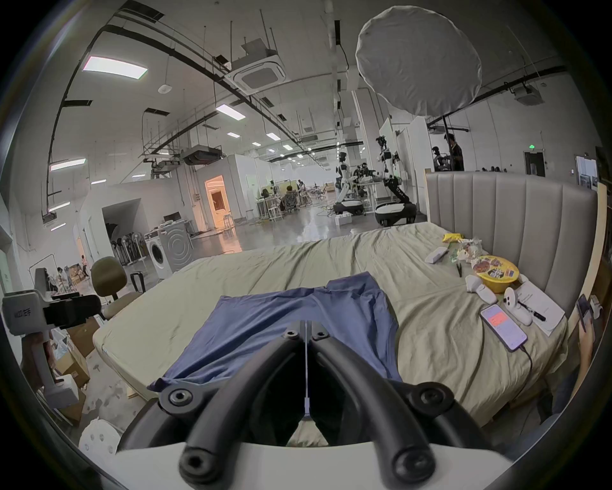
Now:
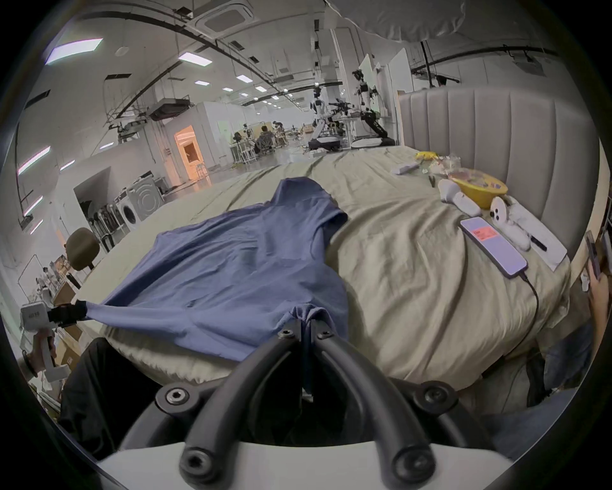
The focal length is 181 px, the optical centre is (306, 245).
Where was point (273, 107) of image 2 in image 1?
[297, 164]
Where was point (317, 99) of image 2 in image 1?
[343, 163]
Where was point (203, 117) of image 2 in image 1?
[233, 169]
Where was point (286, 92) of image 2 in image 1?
[310, 151]
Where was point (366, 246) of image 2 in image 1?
[416, 340]
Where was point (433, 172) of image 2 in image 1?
[460, 259]
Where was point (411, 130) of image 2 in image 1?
[438, 209]
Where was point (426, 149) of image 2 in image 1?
[452, 229]
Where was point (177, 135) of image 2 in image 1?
[207, 182]
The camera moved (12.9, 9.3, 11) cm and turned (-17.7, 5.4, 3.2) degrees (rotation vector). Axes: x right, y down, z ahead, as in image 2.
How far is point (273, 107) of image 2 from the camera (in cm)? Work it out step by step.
Same point in image 1: (297, 164)
Lens distortion: too large to triangulate
Depth by eye ≈ 591.8 cm
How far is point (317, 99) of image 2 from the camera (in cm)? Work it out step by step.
Same point in image 1: (343, 163)
Lens distortion: too large to triangulate
Depth by eye ≈ 307.3 cm
